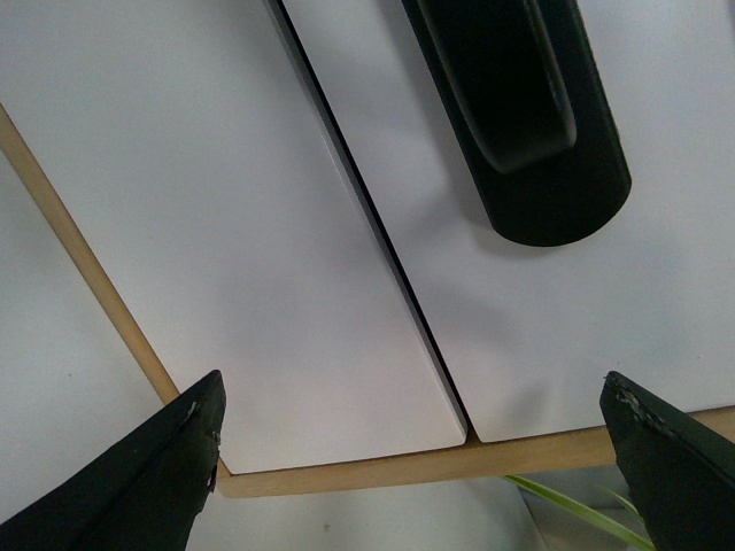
Question: Check the wrist cam and decide if the hand goes up or down to aim at the green plant leaf near (563, 505).
Answer: Down.

Question: How far forward until the jaws are level with the green plant leaf near (563, 505) in cm? No need to be exact.
Answer: 12cm.

Question: Test item: indicate whether the green plant leaf near (563, 505) is located left or right of the gripper.
Answer: Looks like right.

